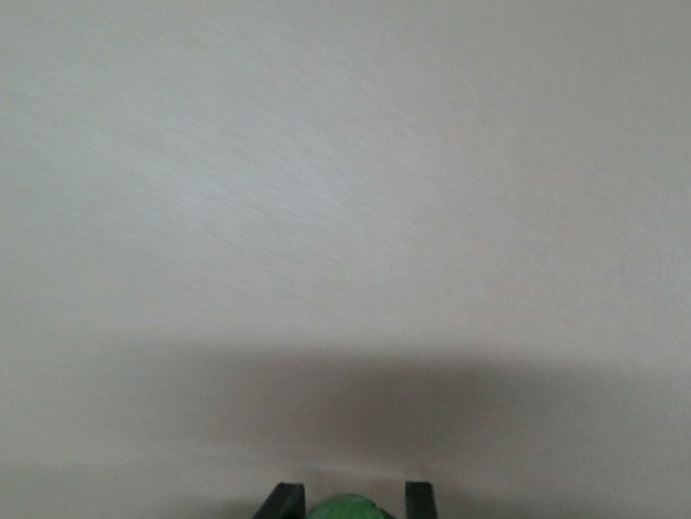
The distance from the camera to point (496, 469) comes out to 180 mm.
The scene depth at point (57, 92) is 183 mm.
From the lens, point (20, 330) is about 180 mm away.
